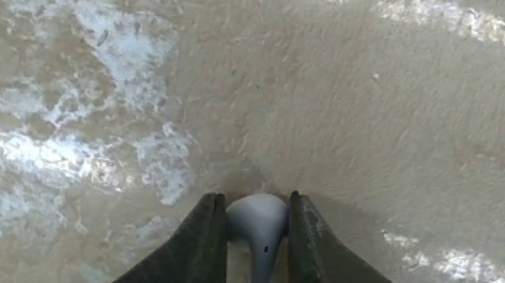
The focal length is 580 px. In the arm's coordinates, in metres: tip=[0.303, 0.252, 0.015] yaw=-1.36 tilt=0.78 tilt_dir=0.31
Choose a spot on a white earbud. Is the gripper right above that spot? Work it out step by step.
White earbud: at (257, 218)
Where the gripper would land: (258, 207)
Gap right in the picture ≈ 0.001 m
Gap up in the picture ≈ -0.002 m
Picture right, in the arm's axes = (cos(yaw), sin(yaw)) = (cos(-1.36), sin(-1.36)) = (0.209, -0.978)
Picture up, in the arm's axes = (-sin(yaw), cos(yaw)) = (0.978, 0.209)
Move = gap right × picture right + gap up × picture up = 0.001 × (0.209, -0.978) + (-0.002) × (0.978, 0.209) = (-0.002, -0.001) m
New position = tip + move = (0.303, 0.252) + (-0.002, -0.001) = (0.301, 0.251) m
Distance to move = √((-0.002)² + (-0.001)²) = 0.002 m
Lined up (within 0.02 m)? 0.002 < 0.02, so yes
